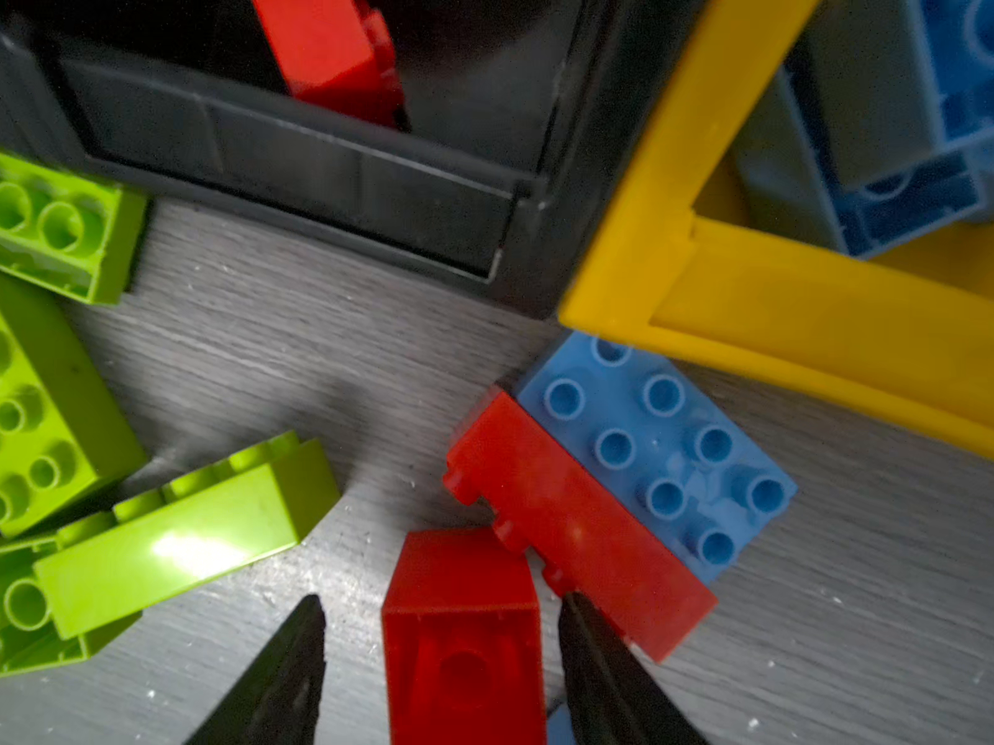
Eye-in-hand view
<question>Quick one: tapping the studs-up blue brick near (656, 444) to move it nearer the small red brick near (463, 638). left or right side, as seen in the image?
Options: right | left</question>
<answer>right</answer>
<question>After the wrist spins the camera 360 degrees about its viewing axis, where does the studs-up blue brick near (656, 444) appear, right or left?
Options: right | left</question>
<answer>right</answer>
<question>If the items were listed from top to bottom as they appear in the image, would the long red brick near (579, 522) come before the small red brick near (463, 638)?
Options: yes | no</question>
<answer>yes</answer>
